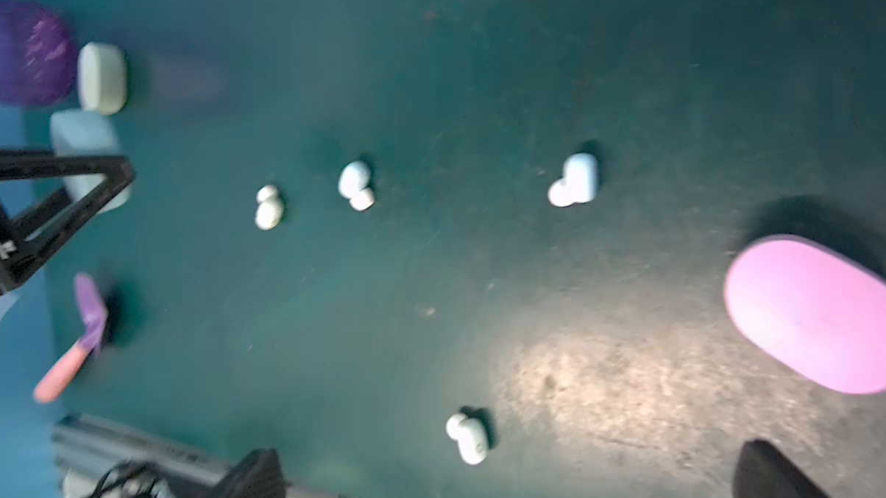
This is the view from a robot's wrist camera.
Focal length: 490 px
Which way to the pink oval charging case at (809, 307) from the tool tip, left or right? right
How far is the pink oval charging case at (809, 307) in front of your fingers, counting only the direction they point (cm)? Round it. 7 centimetres
